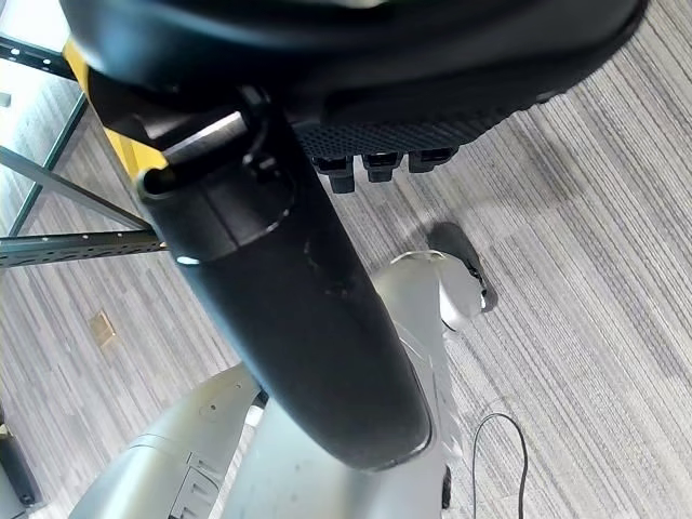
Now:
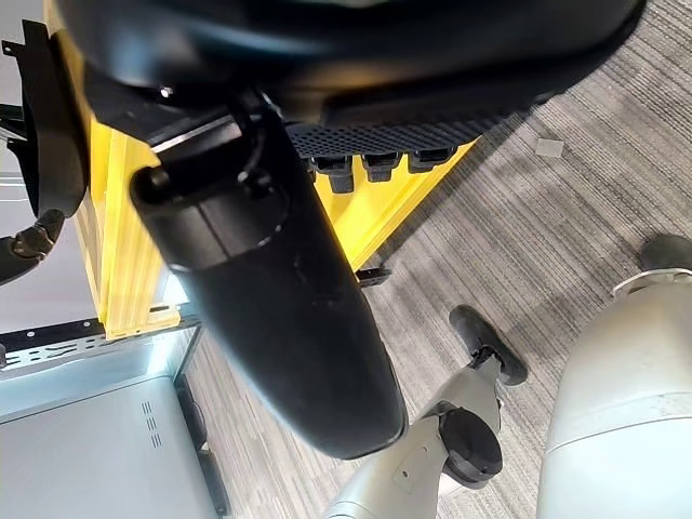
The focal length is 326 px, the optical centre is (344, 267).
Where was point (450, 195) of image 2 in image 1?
hidden
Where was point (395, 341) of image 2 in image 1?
hidden
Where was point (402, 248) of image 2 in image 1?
hidden
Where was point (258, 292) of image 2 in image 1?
on the gripper
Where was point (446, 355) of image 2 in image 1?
hidden
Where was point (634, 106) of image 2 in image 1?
hidden
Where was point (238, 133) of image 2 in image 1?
moved
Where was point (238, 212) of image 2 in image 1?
on the gripper
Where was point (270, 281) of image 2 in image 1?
on the gripper
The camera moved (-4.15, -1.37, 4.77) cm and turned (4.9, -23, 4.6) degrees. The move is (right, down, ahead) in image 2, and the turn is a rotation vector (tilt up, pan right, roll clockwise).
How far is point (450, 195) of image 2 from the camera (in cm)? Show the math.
In image 1: hidden, so can't triangulate
Depth by eye ≈ 72.6 cm
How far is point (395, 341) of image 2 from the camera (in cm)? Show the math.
In image 1: hidden, so can't triangulate
Depth by eye ≈ 86.3 cm
